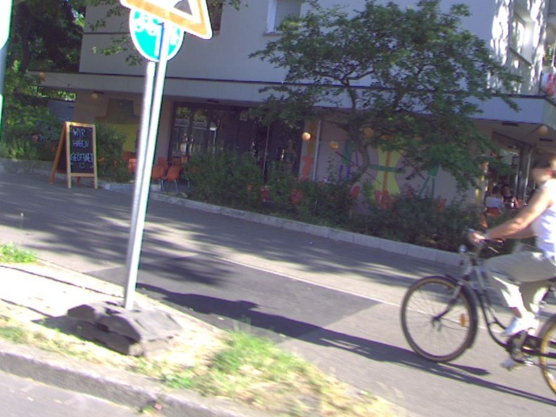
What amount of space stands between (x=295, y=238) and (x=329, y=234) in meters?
0.63

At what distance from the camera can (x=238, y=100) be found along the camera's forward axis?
56.0 feet

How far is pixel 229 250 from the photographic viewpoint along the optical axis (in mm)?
8373

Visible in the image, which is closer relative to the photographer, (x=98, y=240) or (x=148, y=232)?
(x=98, y=240)

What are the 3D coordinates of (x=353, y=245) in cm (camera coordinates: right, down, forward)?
(127, 59, 997)

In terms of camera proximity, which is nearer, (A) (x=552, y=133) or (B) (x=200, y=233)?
(B) (x=200, y=233)

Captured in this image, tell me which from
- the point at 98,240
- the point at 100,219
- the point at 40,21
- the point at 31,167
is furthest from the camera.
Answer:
the point at 40,21

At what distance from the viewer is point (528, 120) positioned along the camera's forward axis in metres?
12.3

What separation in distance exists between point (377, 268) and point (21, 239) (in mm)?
4555

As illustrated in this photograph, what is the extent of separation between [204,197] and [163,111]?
990 cm

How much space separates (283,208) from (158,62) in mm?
6468

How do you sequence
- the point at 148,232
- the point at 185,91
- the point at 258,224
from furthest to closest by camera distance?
the point at 185,91 → the point at 258,224 → the point at 148,232

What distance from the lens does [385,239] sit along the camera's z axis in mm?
9769

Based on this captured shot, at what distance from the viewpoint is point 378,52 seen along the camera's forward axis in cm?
982

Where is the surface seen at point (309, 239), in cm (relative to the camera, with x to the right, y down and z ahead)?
(54, 49, 1006)

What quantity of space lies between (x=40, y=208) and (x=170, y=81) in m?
9.08

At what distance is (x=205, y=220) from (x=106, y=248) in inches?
131

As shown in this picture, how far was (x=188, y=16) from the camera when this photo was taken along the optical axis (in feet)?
14.5

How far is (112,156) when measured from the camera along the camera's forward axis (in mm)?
14450

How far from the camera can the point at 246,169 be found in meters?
11.7

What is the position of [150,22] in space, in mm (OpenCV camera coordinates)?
(-997, -1411, 4764)

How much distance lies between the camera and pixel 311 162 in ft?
58.4

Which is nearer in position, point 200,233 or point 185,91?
point 200,233
